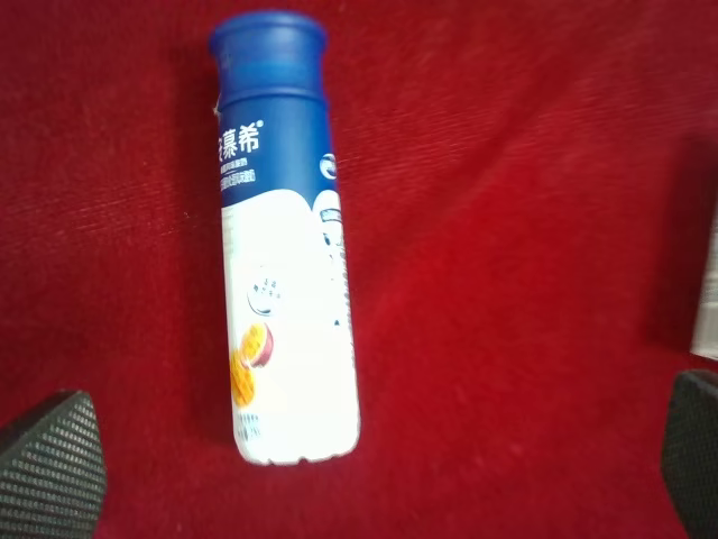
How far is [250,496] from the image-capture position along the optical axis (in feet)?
0.971

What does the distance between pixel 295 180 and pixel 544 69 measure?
14.4cm

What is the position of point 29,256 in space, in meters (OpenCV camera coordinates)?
(-0.143, -0.006, 0.296)

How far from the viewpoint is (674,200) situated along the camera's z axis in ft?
1.092

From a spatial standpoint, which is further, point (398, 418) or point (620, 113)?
point (620, 113)

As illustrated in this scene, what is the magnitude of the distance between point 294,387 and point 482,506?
0.366ft

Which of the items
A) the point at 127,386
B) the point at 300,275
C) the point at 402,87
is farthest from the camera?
the point at 402,87

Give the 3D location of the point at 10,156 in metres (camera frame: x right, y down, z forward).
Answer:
(-0.152, -0.050, 0.299)

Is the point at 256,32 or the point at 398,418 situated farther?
the point at 398,418

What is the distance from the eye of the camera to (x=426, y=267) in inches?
12.43

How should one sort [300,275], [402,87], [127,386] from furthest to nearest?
1. [402,87]
2. [127,386]
3. [300,275]

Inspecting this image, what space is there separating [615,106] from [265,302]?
198 mm

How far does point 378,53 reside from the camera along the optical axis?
1.059ft

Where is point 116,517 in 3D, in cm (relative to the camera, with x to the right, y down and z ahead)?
(-10.3, 10.3, 28.9)

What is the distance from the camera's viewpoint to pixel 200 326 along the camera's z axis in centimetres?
30.1

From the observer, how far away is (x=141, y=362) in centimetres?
29.7

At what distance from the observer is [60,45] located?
30.6 cm

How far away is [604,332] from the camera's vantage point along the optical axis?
1.057 feet

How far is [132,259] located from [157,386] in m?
0.056

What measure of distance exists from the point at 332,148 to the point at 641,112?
0.515 ft

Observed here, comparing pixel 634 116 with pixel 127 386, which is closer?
pixel 127 386

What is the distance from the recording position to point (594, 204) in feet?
1.076

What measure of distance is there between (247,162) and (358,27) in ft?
0.327
